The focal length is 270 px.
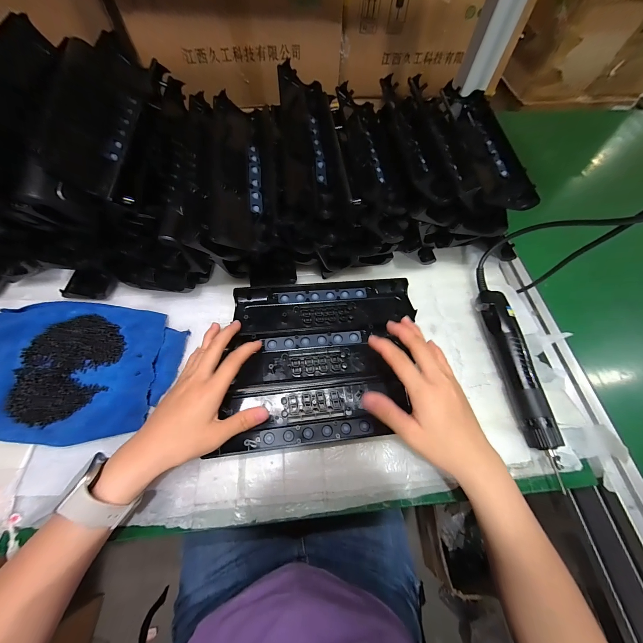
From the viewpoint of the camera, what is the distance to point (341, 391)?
33.2 cm

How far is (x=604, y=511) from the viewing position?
316 millimetres

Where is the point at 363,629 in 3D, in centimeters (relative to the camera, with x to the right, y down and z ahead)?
(5.0, 35.9, 31.7)

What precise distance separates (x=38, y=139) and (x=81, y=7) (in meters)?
0.91

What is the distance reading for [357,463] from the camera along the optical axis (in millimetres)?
302

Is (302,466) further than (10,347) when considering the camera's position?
No

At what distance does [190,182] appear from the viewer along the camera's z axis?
337 millimetres

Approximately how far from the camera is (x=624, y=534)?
298mm

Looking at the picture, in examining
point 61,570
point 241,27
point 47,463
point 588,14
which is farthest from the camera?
point 588,14

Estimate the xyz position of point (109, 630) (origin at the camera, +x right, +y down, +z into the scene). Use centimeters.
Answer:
(-62.0, 90.2, 79.4)

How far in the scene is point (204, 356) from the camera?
30.4 centimetres

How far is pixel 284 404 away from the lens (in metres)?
0.32

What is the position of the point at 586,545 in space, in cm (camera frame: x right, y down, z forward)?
(32.8, 27.8, 33.7)

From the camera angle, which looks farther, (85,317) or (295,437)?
(85,317)

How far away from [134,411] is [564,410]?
508mm

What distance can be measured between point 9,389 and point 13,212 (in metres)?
0.20

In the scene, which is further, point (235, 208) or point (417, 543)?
point (417, 543)

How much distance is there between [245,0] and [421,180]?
30.56 inches

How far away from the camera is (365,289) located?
401 mm

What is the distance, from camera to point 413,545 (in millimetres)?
900

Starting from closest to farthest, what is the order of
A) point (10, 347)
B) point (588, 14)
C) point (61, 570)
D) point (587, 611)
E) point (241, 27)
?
point (61, 570) → point (587, 611) → point (10, 347) → point (241, 27) → point (588, 14)

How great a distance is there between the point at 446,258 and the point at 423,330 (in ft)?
0.46
